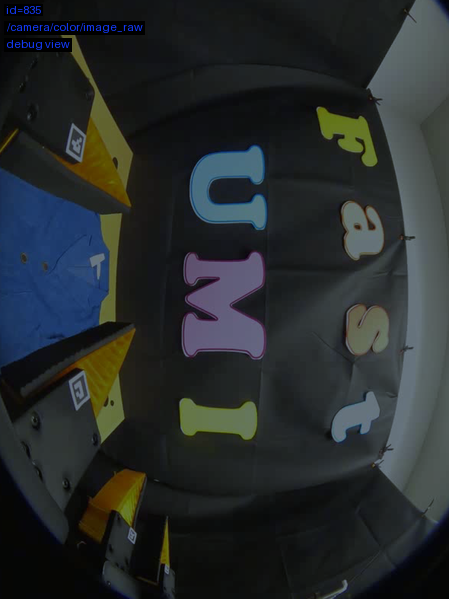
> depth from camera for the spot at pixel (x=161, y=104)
approximately 0.865 metres
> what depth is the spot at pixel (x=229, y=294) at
approximately 0.825 metres
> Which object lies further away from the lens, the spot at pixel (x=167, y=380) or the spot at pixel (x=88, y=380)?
the spot at pixel (x=167, y=380)
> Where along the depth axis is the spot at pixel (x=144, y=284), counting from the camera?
approximately 0.871 metres
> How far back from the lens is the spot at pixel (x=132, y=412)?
approximately 0.856 metres
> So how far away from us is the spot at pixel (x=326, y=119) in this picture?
approximately 0.783 metres
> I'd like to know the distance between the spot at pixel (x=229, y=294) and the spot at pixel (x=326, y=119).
approximately 0.929 metres
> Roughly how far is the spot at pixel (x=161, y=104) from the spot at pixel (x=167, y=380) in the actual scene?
approximately 1.233 metres
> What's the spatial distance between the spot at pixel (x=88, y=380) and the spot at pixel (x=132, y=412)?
approximately 0.945 metres
